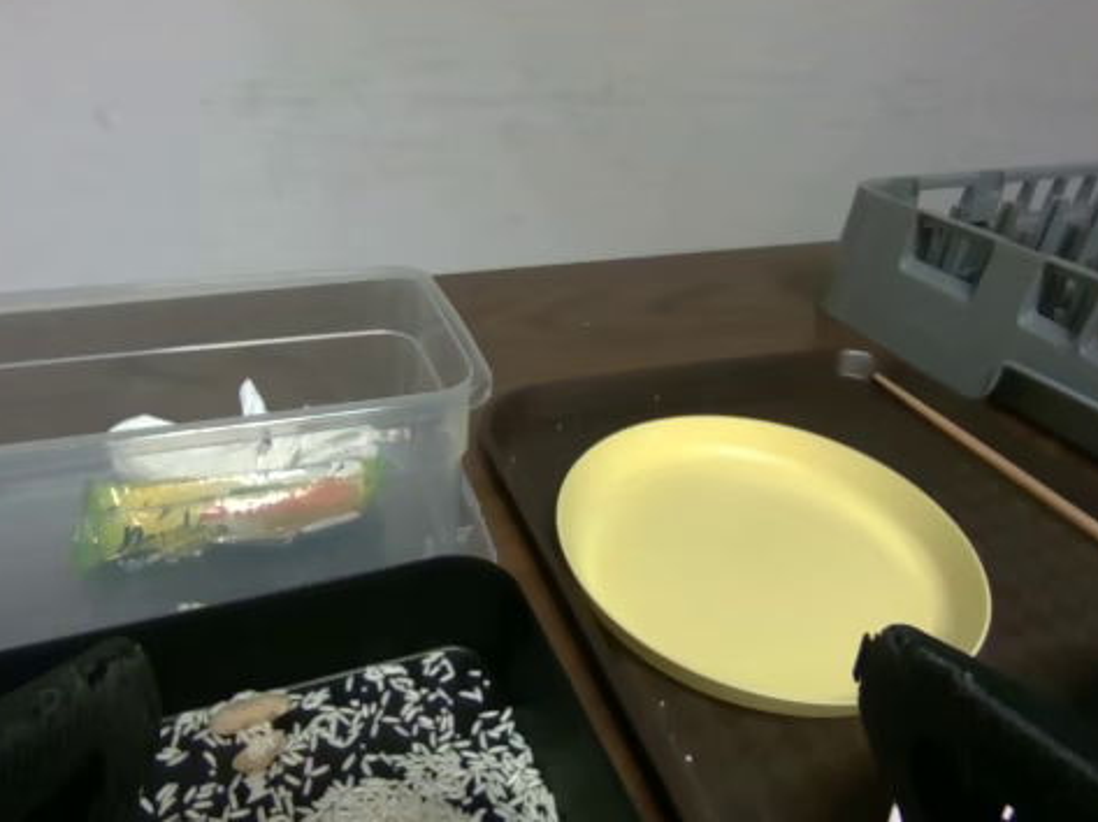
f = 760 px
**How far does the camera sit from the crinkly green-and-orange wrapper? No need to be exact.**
Roughly 0.26 m from the viewpoint.

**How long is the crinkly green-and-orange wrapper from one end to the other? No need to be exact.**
About 0.10 m.

